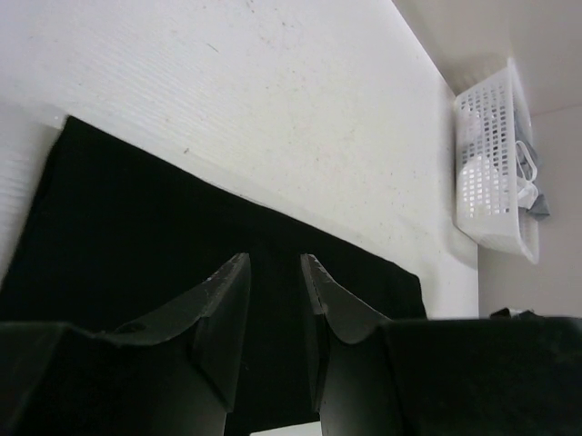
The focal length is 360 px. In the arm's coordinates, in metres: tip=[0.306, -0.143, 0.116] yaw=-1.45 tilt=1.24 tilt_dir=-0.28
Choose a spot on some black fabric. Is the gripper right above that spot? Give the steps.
Black fabric: at (125, 231)
Where the gripper would land: (153, 269)
Offset right in the image ≈ -0.018 m
Offset up in the image ≈ 0.022 m
Image right, in the arm's axes = (cos(yaw), sin(yaw)) = (cos(-1.45), sin(-1.45)) = (0.121, -0.993)
Image up, in the arm's axes = (-sin(yaw), cos(yaw)) = (0.993, 0.121)
Move = offset right * image right + offset up * image up = -0.018 * (0.121, -0.993) + 0.022 * (0.993, 0.121) = (0.020, 0.021) m
New position = tip + move = (0.306, -0.143) + (0.020, 0.021) = (0.326, -0.122) m
Distance to move = sqrt(0.020^2 + 0.021^2) = 0.029 m
Lined up (within 0.02 m)? 0.029 >= 0.02, so no
